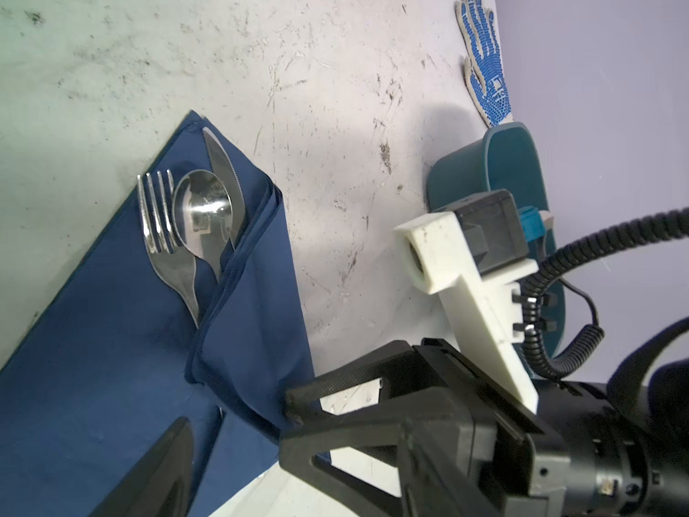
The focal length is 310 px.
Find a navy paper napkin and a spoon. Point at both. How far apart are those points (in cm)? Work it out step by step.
Navy paper napkin: pixel (113, 366), depth ≈ 15.0 cm
Spoon: pixel (202, 201), depth ≈ 17.8 cm
Offset across the image ≈ 8.7 cm
Depth offset = 17.8 - 15.0 = 2.8 cm
Straight-line distance = √(offset across the image² + depth offset²) = √(8.7² + 2.8²) = 9.1 cm
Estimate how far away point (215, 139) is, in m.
0.191
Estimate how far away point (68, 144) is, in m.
0.148
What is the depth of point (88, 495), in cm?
14.0
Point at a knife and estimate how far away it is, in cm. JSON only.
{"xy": [223, 168], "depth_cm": 19.2}
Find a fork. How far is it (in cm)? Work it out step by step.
Position in the image: (174, 263)
Opposite edges: (149, 257), (180, 244)
Size in the image = √((180 - 149)² + (257 - 244)²) = 34 px
Real size ≈ 1.7 cm
Depth = focal length × real size / size in the image = 310 × 1.7 / 34 = 15.5 cm
